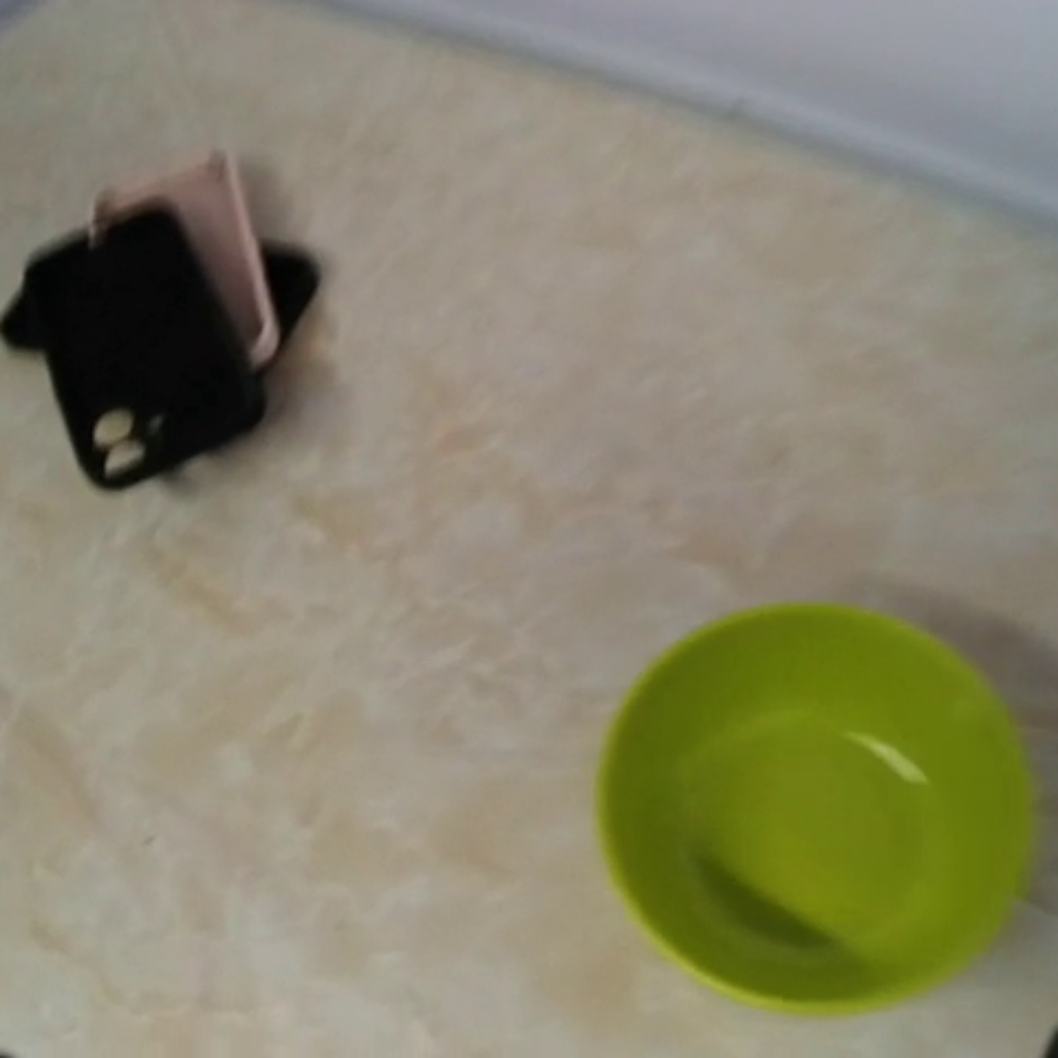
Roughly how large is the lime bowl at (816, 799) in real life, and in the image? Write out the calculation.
Physical size ≈ 11.1 cm
Opposite edges: (600, 808), (1030, 808)
Size in pixels = 1030 - 600 = 430 px
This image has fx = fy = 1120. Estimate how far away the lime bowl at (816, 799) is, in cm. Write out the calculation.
Distance = focal length × physical size / size in pixels = 1120 × 11.1 / 430 = 28.9 cm
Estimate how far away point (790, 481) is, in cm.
39.7
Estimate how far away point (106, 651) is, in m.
0.398
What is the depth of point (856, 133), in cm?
51.1
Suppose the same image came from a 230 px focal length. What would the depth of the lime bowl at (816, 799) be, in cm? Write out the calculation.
Distance = focal length × physical size / size in pixels = 230 × 11.1 / 430 = 5.9 cm
